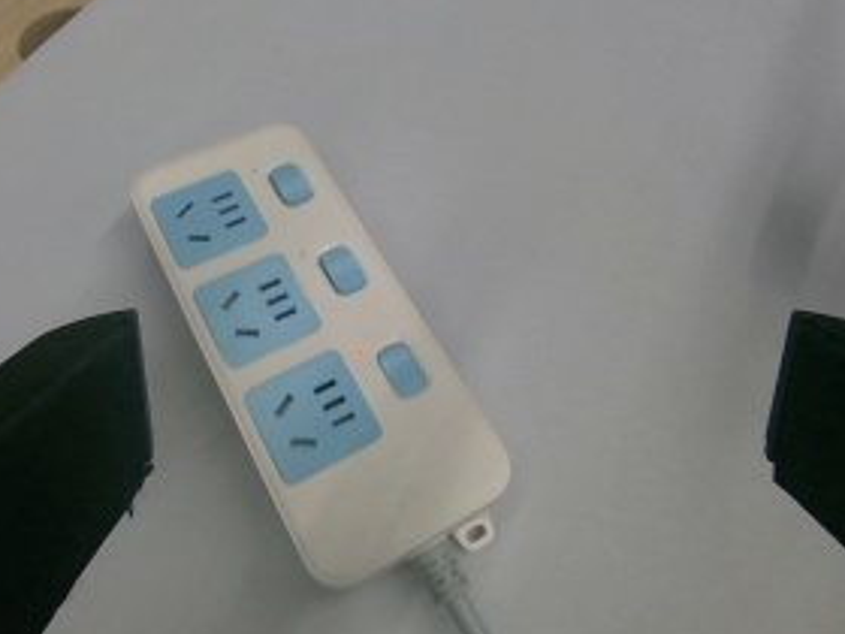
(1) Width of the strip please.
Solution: 2.8 inches
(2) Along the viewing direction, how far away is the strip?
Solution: 8.6 inches
